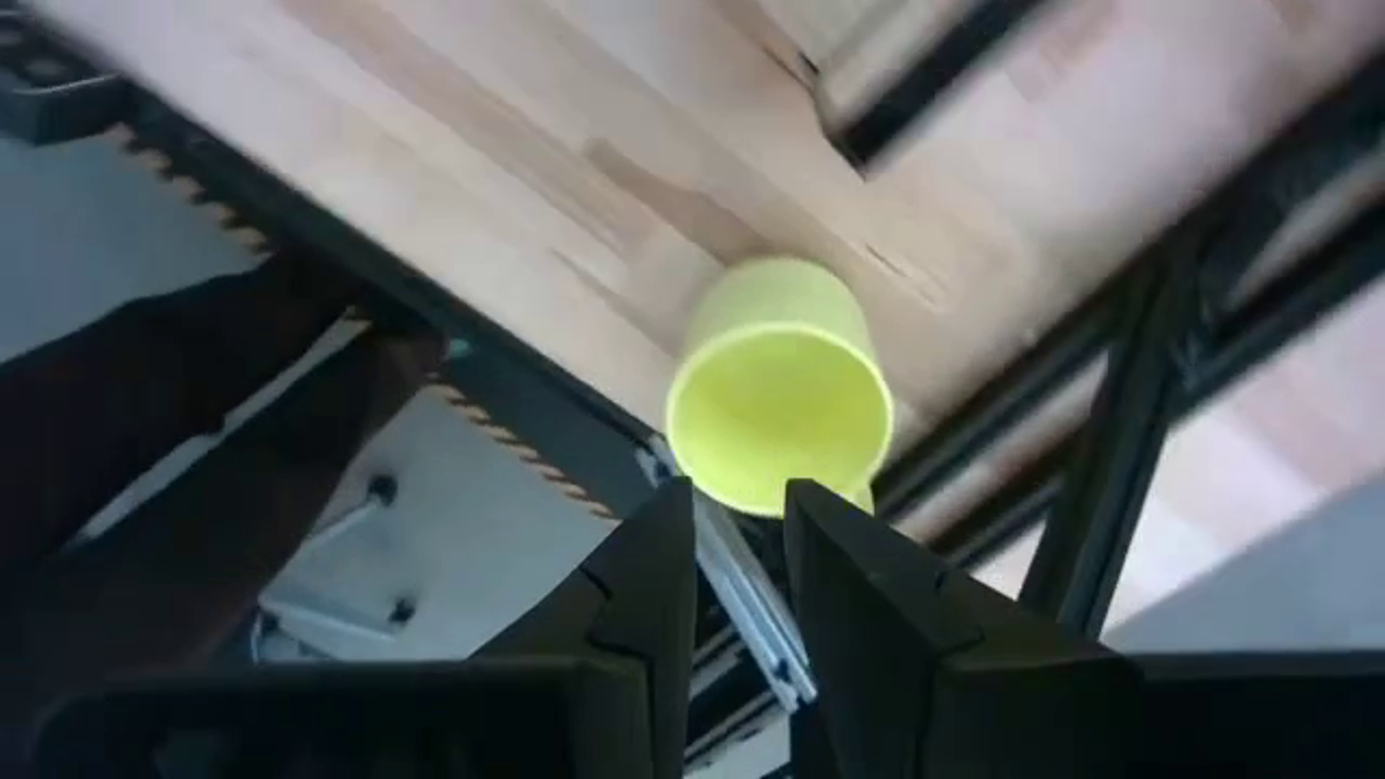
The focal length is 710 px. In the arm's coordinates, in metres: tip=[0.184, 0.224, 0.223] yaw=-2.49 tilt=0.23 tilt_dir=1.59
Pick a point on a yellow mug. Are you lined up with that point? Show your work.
Yellow mug: pixel (782, 410)
Where the gripper would land: (790, 153)
Offset right in the picture ~ 0.005 m
Offset up in the picture ~ -0.115 m
Picture right, in the arm's axes = (cos(yaw), sin(yaw)) = (cos(-2.49), sin(-2.49)) = (-0.795, -0.606)
Picture up, in the arm's axes = (-sin(yaw), cos(yaw)) = (0.606, -0.795)
Move = offset right * picture right + offset up * picture up = 0.005 * (-0.795, -0.606) + (-0.115) * (0.606, -0.795) = (-0.074, 0.088) m
Goal = tip + move = (0.184, 0.224) + (-0.074, 0.088) = (0.110, 0.312) m
Length of the move = sqrt((-0.074)**2 + 0.088**2) = 0.115 m
Lined up (within 0.02 m)? 0.115 >= 0.02, so no
